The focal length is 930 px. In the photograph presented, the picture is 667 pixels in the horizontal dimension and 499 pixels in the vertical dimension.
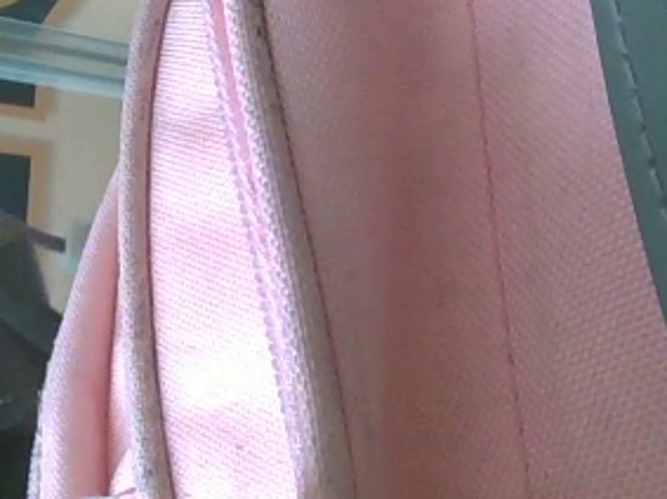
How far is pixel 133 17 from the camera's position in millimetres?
787

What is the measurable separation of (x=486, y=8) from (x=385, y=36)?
1.3 cm

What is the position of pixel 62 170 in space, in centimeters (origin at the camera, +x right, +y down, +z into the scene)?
(-24.3, -7.1, 83.2)

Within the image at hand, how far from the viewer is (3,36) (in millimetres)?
798

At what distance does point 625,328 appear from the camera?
9.8 centimetres

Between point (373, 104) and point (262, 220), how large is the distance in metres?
0.024

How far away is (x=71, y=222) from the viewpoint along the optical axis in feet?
2.719

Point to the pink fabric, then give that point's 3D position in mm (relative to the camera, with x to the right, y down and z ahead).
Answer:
(512, 102), at (22, -18, 114)

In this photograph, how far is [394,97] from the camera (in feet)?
0.382

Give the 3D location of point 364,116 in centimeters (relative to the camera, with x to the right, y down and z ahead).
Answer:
(0.4, -1.6, 11.2)

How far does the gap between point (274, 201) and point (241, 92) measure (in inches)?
0.53

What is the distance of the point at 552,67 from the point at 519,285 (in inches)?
1.04

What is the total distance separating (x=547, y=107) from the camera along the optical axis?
4.34 inches

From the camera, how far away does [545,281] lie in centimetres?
10.6

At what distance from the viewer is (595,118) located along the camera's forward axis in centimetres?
10.6
